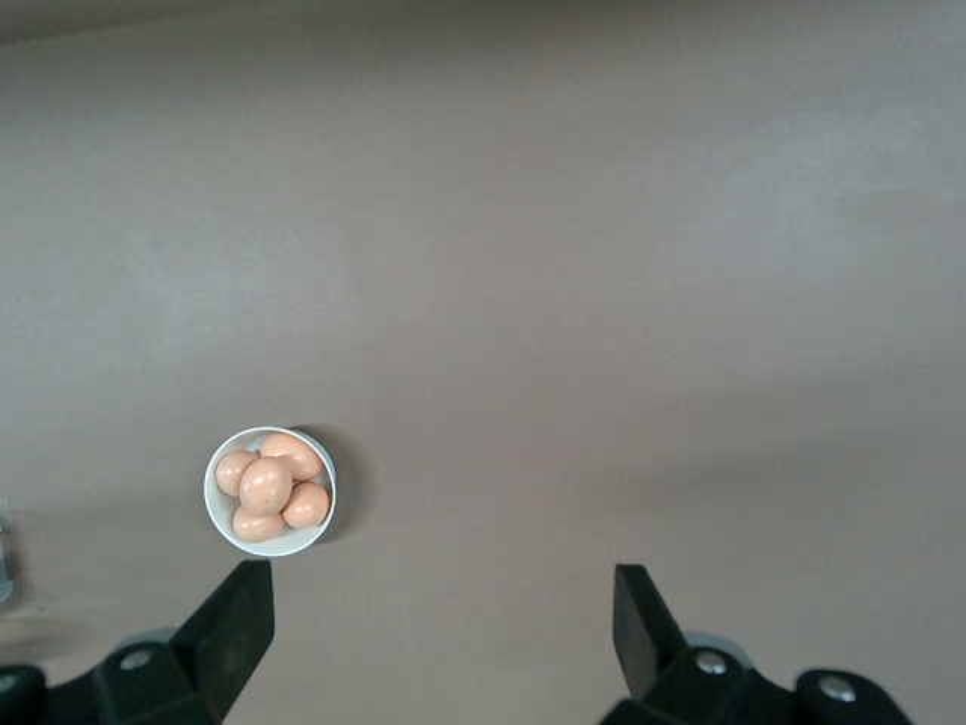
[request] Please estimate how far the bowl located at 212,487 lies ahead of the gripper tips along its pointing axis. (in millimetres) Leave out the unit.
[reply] 356
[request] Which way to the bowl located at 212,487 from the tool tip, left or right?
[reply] left
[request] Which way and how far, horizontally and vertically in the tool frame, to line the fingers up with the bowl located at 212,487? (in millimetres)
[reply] left 235; down 92
